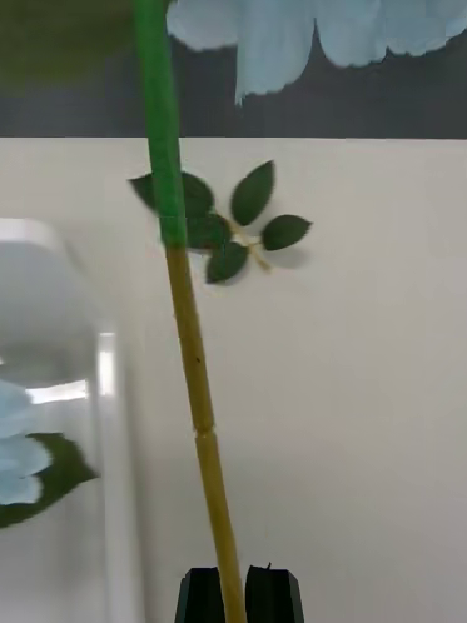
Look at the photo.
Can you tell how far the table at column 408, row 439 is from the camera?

Roughly 37.3 centimeters.

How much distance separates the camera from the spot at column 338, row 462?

Roughly 35.3 centimeters.

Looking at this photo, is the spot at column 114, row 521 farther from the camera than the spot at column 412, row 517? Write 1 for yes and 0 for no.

0

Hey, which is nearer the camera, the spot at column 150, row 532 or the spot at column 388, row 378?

The spot at column 150, row 532.

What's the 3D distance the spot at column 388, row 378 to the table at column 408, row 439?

Roughly 5.1 centimeters.

